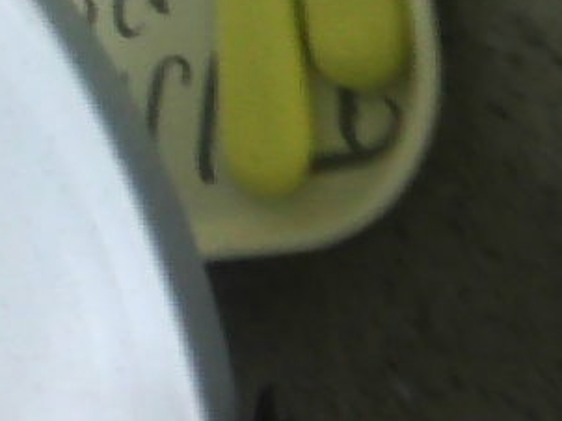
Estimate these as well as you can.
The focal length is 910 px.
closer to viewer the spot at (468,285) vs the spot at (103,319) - The spot at (103,319)
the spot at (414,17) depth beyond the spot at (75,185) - 47 millimeters
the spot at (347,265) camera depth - 193 millimeters
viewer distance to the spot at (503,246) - 177 millimeters
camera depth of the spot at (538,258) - 174 millimeters
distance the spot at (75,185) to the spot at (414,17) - 78 millimeters
